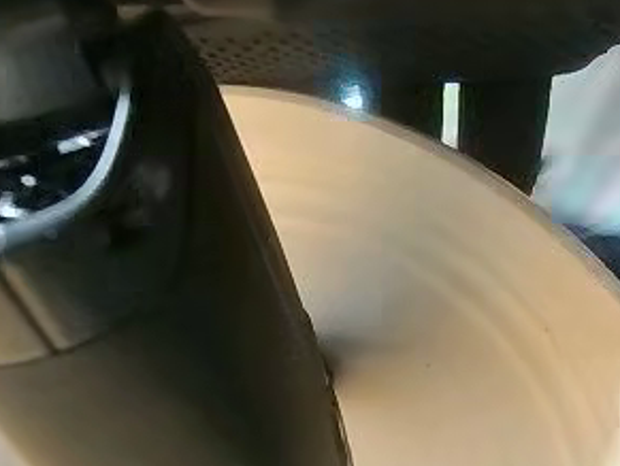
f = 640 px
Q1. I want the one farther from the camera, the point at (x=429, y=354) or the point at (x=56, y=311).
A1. the point at (x=429, y=354)

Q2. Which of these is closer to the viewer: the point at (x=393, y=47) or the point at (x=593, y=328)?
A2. the point at (x=393, y=47)

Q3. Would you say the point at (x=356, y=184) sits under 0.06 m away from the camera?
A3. no

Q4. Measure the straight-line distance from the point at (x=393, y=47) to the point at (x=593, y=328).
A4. approx. 0.054 m

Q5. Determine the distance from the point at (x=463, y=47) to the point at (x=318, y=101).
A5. approx. 0.025 m

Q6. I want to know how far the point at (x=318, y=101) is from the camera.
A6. approx. 0.096 m

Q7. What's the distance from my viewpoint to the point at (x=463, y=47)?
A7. approx. 0.077 m

